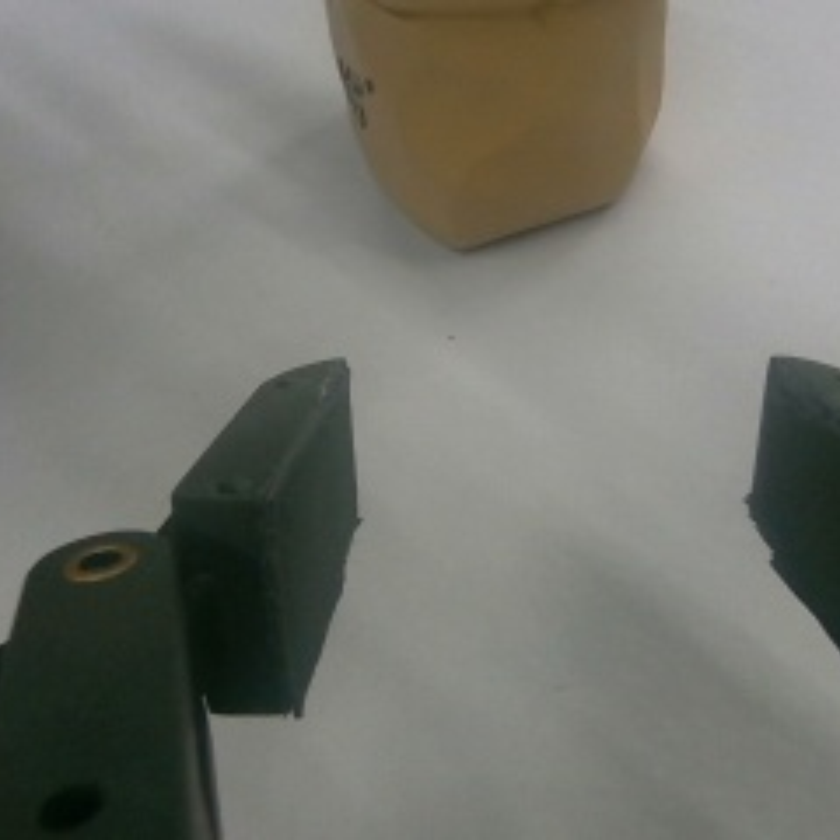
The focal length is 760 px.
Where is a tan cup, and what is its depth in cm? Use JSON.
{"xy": [502, 89], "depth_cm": 14.4}
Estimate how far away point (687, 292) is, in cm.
17.2
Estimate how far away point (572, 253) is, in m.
0.180
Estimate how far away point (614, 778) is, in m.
0.119
